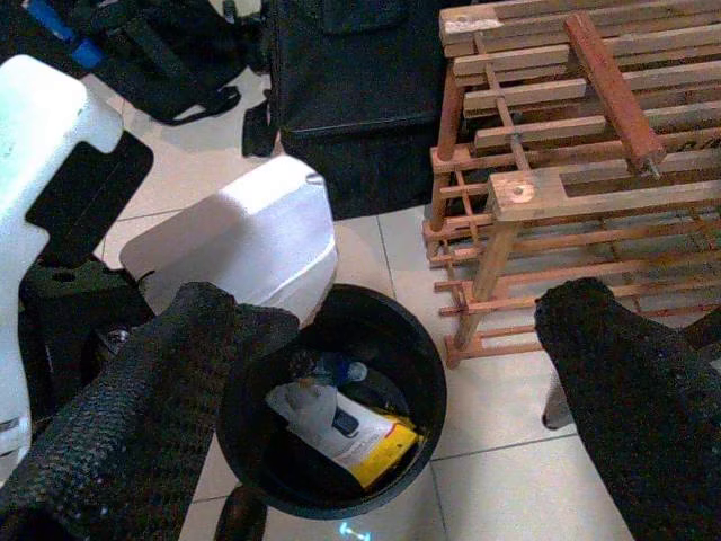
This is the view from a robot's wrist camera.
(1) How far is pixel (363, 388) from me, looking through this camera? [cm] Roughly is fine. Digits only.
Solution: 66
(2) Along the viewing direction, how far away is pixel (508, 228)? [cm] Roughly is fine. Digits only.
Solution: 35
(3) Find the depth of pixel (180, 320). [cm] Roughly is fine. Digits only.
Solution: 8
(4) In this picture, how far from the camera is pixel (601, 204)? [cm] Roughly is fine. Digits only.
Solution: 31
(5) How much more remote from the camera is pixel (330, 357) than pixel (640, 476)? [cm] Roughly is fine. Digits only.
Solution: 56
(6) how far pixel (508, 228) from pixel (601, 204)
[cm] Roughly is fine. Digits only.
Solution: 7
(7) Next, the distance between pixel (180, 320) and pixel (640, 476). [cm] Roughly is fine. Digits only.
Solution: 8
